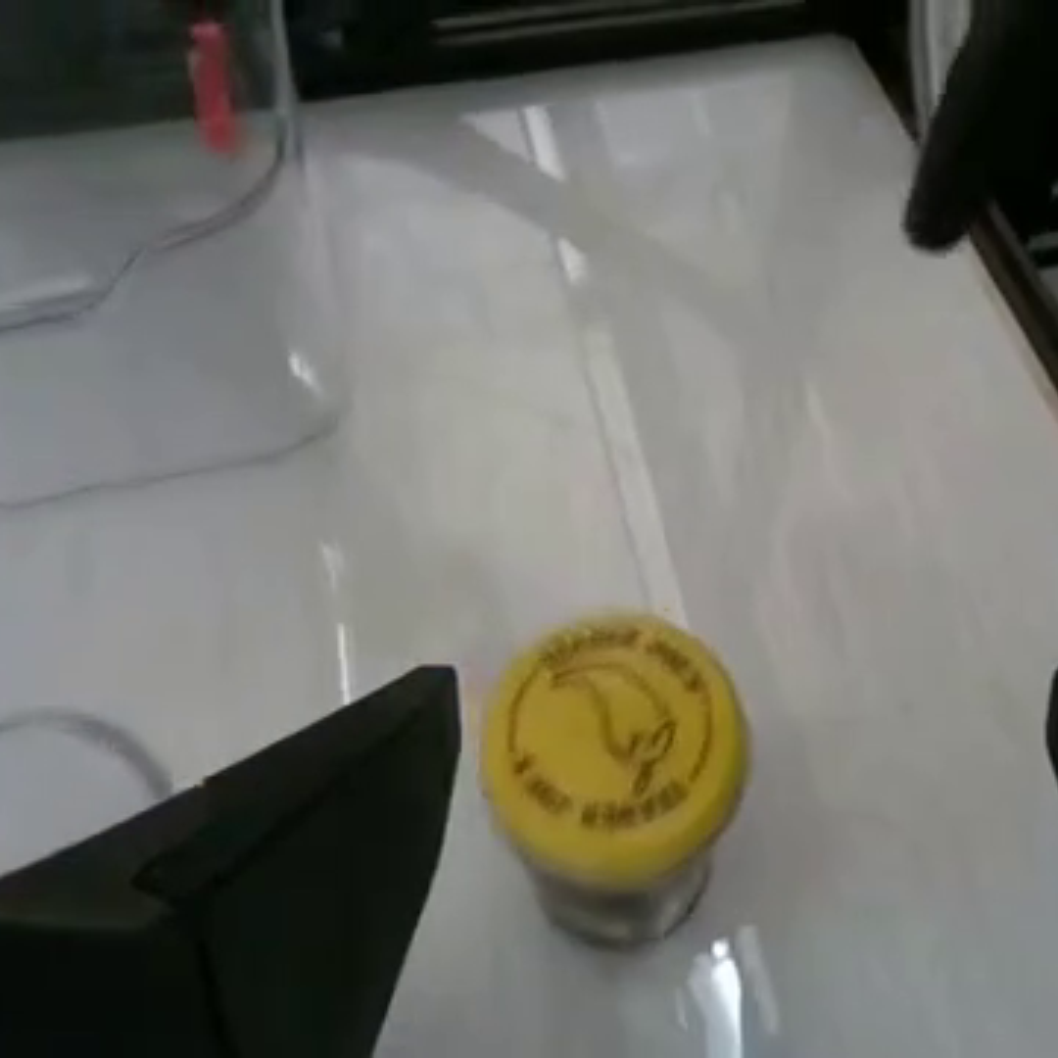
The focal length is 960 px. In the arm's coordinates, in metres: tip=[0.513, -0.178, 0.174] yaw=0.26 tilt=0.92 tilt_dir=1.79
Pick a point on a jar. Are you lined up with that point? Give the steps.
Jar: at (615, 747)
Where the gripper would land, going straight down: (713, 851)
Error right in the image ≈ -0.017 m
Error up in the image ≈ 0.017 m
Image right, in the arm's axes = (cos(yaw), sin(yaw)) = (cos(0.26), sin(0.26)) = (0.966, 0.257)
Image up, in the arm's axes = (-sin(yaw), cos(yaw)) = (-0.257, 0.966)
Move = error right · image right + error up · image up = -0.017 · (0.966, 0.257) + 0.017 · (-0.257, 0.966) = (-0.021, 0.012) m
Goal = tip + move = (0.513, -0.178) + (-0.021, 0.012) = (0.492, -0.166) m
Length of the move = √((-0.021)² + 0.012²) = 0.024 m
Lined up (within 0.02 m)? 0.024 ≥ 0.02, so no
